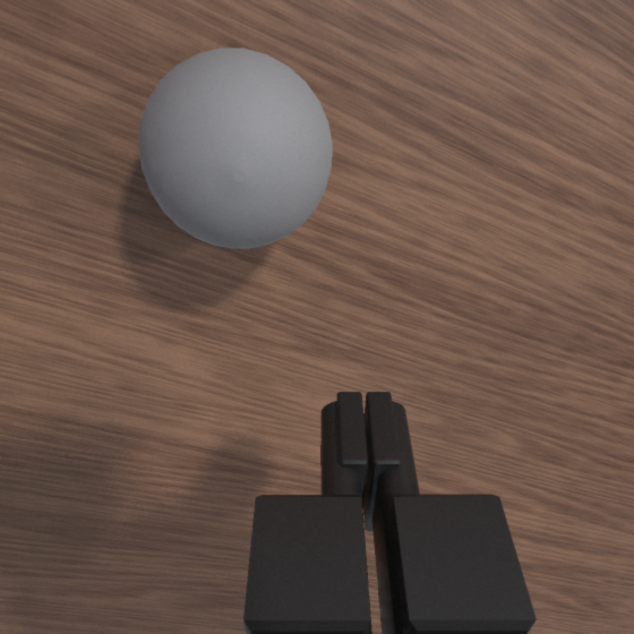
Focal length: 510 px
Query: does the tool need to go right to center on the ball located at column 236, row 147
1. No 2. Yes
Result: 1
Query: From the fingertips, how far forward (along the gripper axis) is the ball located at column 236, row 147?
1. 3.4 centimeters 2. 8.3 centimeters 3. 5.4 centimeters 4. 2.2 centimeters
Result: 4
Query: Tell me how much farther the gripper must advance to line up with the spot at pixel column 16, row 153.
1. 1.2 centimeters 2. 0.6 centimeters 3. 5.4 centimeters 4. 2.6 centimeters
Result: 3
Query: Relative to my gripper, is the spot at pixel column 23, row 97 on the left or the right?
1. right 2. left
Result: 2
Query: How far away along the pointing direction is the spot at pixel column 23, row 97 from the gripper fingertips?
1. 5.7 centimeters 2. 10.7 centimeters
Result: 1
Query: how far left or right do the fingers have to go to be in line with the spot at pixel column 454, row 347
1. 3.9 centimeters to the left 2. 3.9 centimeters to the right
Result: 2
